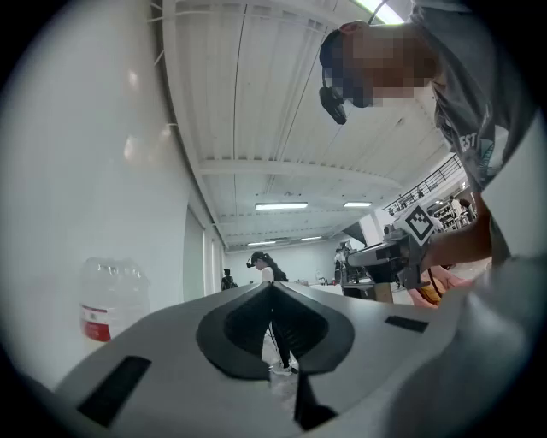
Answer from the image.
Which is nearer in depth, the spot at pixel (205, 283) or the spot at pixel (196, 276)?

the spot at pixel (196, 276)

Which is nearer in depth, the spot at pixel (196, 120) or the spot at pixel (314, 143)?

the spot at pixel (196, 120)

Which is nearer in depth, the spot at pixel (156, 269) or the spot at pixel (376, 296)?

the spot at pixel (156, 269)

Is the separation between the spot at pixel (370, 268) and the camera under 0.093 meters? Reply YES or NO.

NO

